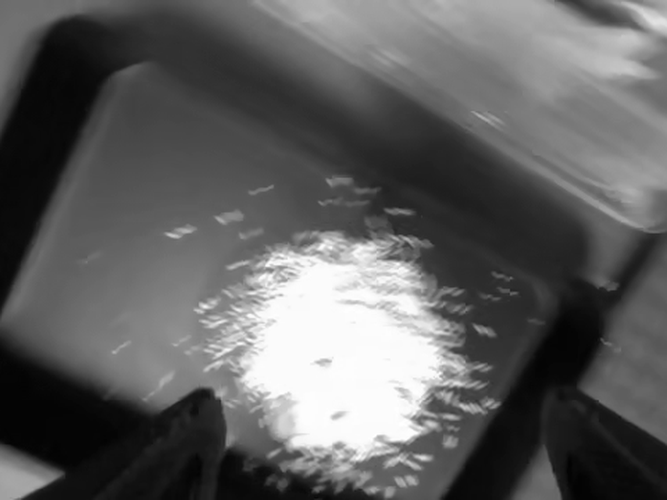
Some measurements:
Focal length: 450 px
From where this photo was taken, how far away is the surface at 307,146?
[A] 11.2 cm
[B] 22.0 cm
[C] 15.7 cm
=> B
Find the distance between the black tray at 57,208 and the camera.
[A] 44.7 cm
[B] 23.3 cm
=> B
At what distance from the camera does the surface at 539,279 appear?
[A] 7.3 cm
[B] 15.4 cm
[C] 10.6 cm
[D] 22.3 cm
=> D
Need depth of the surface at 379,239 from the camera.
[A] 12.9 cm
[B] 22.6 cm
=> B
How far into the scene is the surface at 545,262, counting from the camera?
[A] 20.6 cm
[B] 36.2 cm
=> A
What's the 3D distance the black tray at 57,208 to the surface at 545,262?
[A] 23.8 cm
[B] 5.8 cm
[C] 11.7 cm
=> A
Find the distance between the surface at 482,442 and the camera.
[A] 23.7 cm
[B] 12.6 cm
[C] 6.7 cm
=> A
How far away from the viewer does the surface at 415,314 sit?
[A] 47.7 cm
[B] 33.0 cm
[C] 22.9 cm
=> C
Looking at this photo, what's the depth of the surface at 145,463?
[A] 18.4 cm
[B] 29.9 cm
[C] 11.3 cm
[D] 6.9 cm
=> D
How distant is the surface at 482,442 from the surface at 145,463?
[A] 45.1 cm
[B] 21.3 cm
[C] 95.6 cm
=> B
